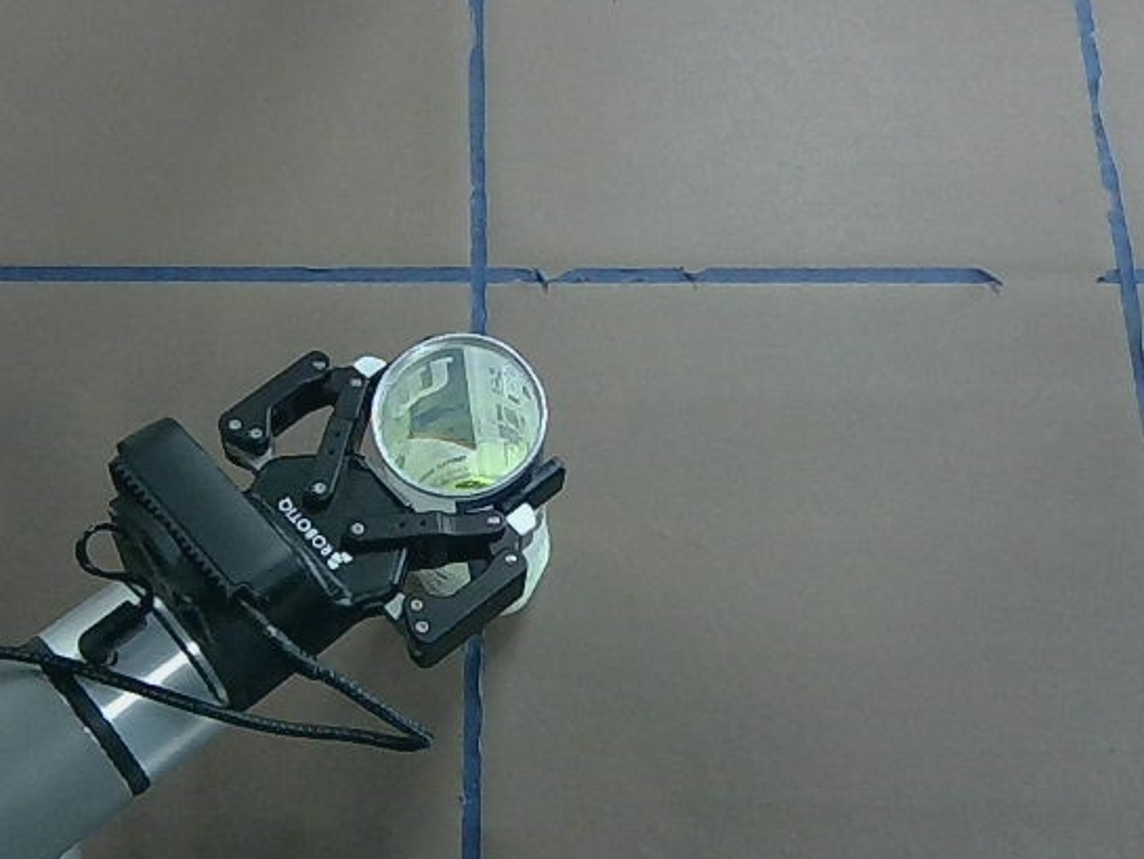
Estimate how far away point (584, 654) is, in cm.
81.8
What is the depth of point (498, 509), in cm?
62.7
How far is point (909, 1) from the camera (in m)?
0.97
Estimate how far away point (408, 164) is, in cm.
92.9
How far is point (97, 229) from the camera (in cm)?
90.4
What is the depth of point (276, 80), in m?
0.94
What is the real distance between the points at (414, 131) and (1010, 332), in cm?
39.1
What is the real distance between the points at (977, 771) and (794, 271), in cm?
31.2
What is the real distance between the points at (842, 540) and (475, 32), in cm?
40.8
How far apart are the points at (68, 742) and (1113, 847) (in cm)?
55.2
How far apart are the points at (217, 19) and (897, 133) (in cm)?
44.9
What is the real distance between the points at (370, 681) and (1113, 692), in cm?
41.2
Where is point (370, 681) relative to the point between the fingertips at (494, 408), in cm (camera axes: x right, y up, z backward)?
-7.0, -14.7, -14.9
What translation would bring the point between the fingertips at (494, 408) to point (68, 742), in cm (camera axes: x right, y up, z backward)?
-15.7, -12.7, 12.0
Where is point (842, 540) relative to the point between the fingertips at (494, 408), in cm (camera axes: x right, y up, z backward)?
19.8, -7.1, -17.6
